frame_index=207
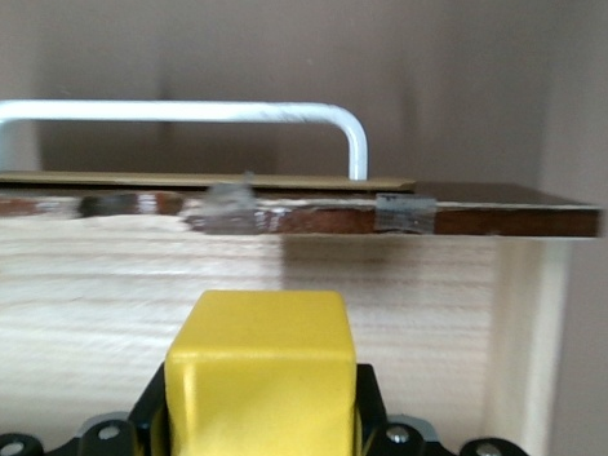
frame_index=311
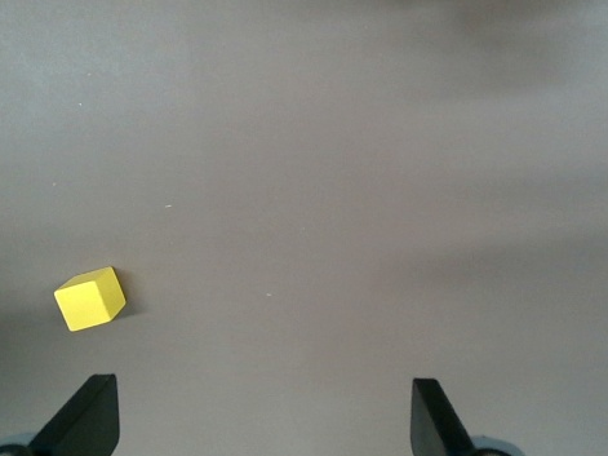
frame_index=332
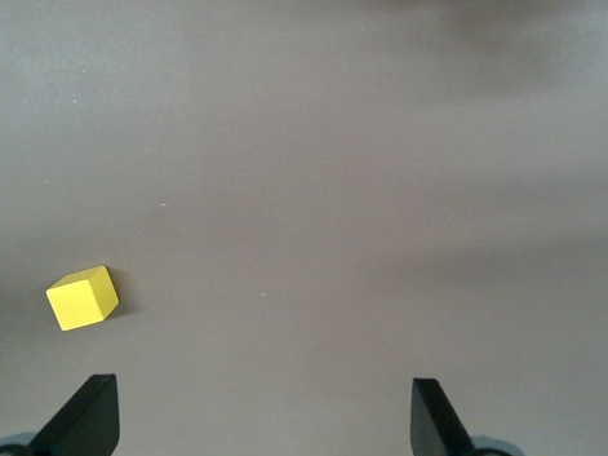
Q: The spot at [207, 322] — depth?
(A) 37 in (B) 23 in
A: B
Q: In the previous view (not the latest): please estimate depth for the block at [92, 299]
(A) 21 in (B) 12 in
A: A
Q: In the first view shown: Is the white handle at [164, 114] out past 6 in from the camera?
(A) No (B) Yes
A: B
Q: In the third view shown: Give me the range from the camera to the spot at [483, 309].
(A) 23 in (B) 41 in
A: A
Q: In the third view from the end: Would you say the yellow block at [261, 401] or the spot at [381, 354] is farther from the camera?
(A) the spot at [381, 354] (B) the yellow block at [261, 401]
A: A
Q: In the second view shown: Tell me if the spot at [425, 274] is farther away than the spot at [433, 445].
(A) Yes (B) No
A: A
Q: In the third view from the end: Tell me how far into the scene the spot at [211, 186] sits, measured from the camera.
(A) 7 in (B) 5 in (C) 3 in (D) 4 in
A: A
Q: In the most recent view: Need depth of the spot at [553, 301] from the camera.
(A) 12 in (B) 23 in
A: B
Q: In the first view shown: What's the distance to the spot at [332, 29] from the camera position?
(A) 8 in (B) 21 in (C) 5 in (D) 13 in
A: D
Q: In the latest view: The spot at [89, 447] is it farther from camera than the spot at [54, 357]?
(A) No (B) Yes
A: A
